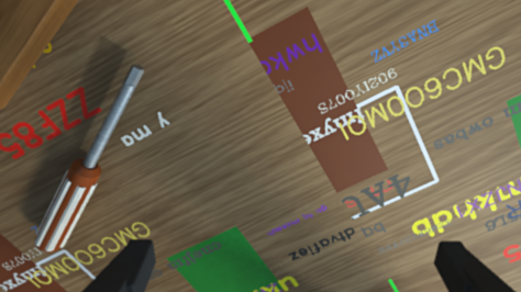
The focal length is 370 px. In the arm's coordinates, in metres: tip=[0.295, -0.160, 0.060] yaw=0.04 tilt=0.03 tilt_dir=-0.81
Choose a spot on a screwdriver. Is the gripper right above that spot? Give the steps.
Screwdriver: pixel (82, 176)
Going straight down, the gripper lands at: (284, 137)
Gap right in the picture ≈ -0.108 m
Gap up in the picture ≈ -0.015 m
Picture right, in the arm's axes = (cos(yaw), sin(yaw)) = (cos(0.04), sin(0.04)) = (0.999, 0.040)
Picture up, in the arm's axes = (-sin(yaw), cos(yaw)) = (-0.040, 0.999)
Move = gap right × picture right + gap up × picture up = -0.108 × (0.999, 0.040) + (-0.015) × (-0.040, 0.999) = (-0.107, -0.019) m
New position = tip + move = (0.295, -0.160) + (-0.107, -0.019) = (0.188, -0.179) m
Length of the move = √((-0.107)² + (-0.019)²) = 0.109 m
Lined up (within 0.02 m)? 0.109 ≥ 0.02, so no
